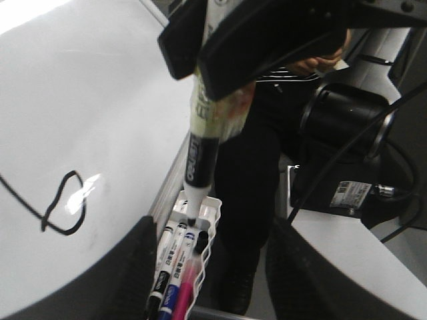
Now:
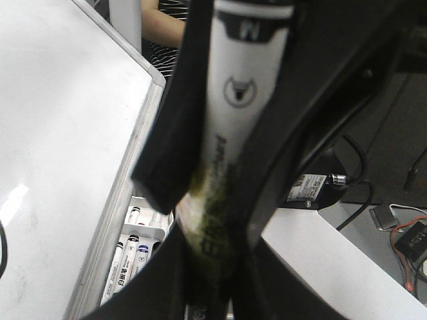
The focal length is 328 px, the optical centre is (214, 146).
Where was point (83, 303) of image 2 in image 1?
hidden
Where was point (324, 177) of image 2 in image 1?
[369, 185]
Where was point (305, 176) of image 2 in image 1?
[350, 183]
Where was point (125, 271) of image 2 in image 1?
[173, 253]
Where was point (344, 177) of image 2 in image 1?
[392, 189]
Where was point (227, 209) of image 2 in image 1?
moved
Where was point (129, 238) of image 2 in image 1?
[179, 225]
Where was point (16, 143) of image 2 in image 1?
[98, 127]
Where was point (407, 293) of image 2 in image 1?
out of view
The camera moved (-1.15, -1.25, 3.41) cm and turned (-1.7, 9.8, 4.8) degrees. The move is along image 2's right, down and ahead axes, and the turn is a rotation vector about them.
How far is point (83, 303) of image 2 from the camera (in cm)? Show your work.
Same point in image 1: hidden, so can't triangulate
Estimated depth ~ 20.8 cm
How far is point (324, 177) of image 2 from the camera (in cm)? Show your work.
Same point in image 1: (369, 185)
Lens distortion: small
Corrected for the turn = (369, 185) rotated by (1.7, -9.8, -4.8) degrees = (307, 163)
Parallax in x = 307 - 324 = -17 px
Pixels from centre = 307 - 214 = 93 px
Depth = (focal length * move right - pixels from centre * move ahead) / parallax = (328 * (-1.15) - 93 * 3.41) / (-17) = (-377.2 - 317.13) / (-17) = -694.33 / (-17) = 40.8 cm
